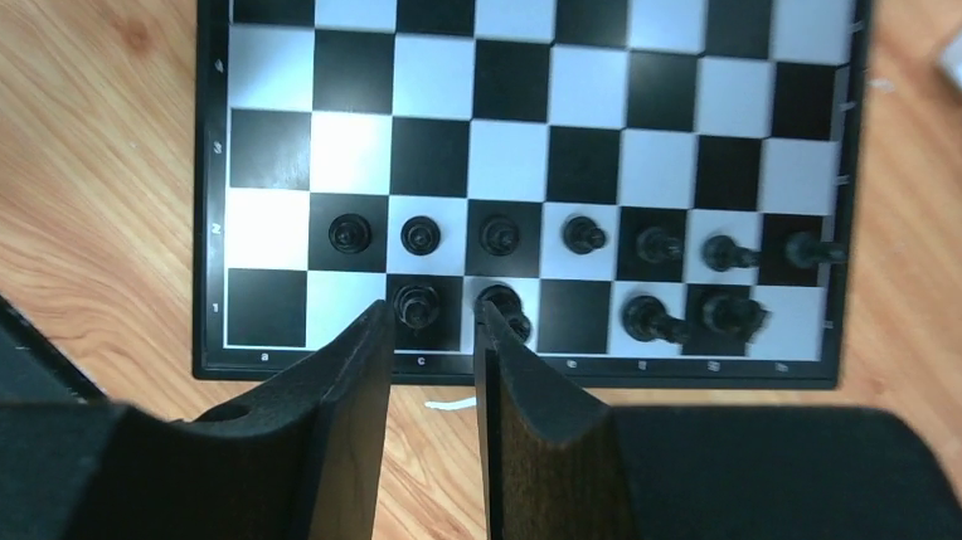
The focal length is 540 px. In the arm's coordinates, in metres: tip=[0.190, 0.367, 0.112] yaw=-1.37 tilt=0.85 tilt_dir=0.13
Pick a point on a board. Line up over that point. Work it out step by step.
Board: pixel (617, 83)
Where the gripper would land: (426, 288)
Error right in the picture ≈ 0.077 m
Error up in the picture ≈ 0.083 m
Picture right, in the arm's axes = (cos(yaw), sin(yaw)) = (cos(-1.37), sin(-1.37)) = (0.199, -0.980)
Picture up, in the arm's axes = (-sin(yaw), cos(yaw)) = (0.980, 0.199)
Move = error right × picture right + error up × picture up = 0.077 × (0.199, -0.980) + 0.083 × (0.980, 0.199) = (0.097, -0.059) m
Target = tip + move = (0.190, 0.367) + (0.097, -0.059) = (0.287, 0.308) m
Length of the move = √(0.097² + (-0.059)²) = 0.114 m
Lined up before moving (within 0.02 m)? 0.114 ≥ 0.02, so no
